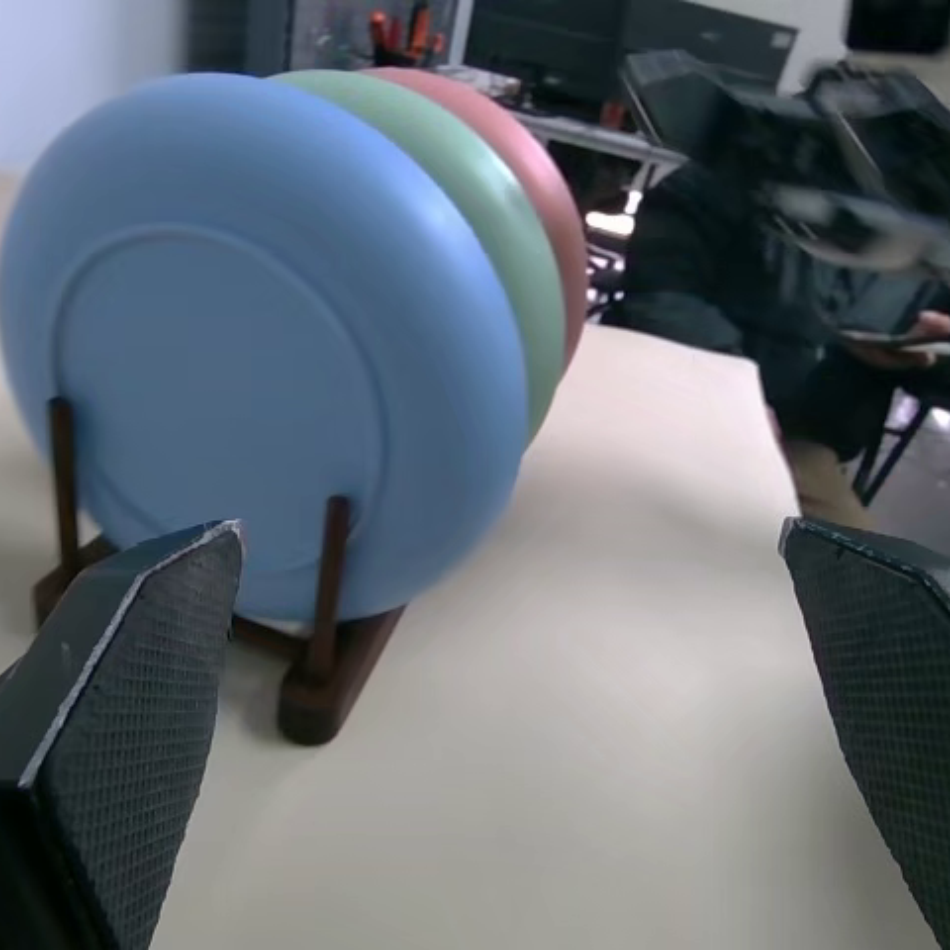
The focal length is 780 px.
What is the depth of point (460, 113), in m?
0.300
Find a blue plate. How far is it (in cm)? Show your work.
Location: (272, 325)
Edges: (89, 116), (436, 578)
Size in the image = sqrt((436 - 89)**2 + (578 - 116)**2) = 578 px
Real size ~ 17.5 cm
Depth = focal length * real size / size in the image = 780 * 17.5 / 578 = 23.6 cm
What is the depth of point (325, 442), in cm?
23.9
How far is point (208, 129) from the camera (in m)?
0.205
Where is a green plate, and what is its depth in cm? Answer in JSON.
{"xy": [426, 129], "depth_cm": 26.0}
